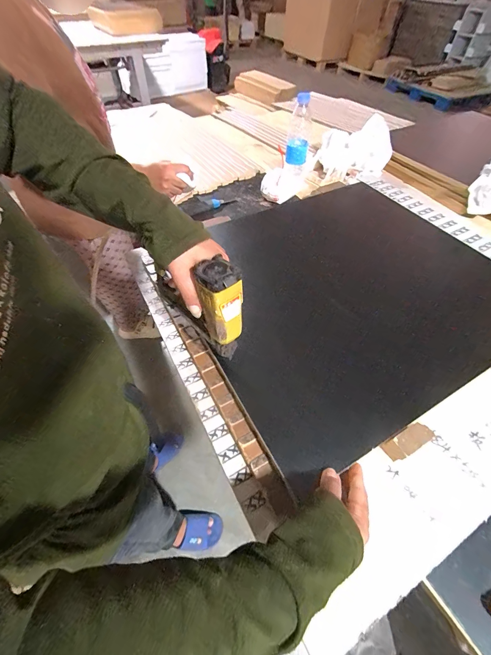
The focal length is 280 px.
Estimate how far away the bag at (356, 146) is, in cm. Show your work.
Edges: (316, 153), (392, 153)
Physical size: about 23.7 cm
Size in pixels = 392 - 316 = 76 px
Distance from the camera = focal length * physical size / size in pixels = 280 * 23.7 / 76 = 87.3 cm
